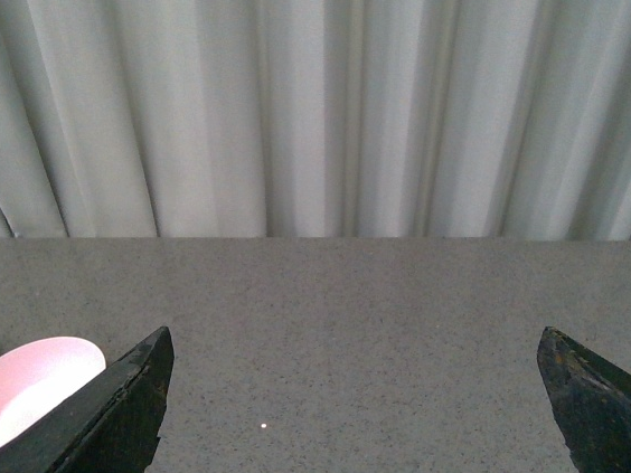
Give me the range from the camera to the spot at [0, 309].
55.5 cm.
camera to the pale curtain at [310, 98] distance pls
61.5 cm.
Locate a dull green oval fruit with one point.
This photo doesn't show any dull green oval fruit.
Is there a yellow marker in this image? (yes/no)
No.
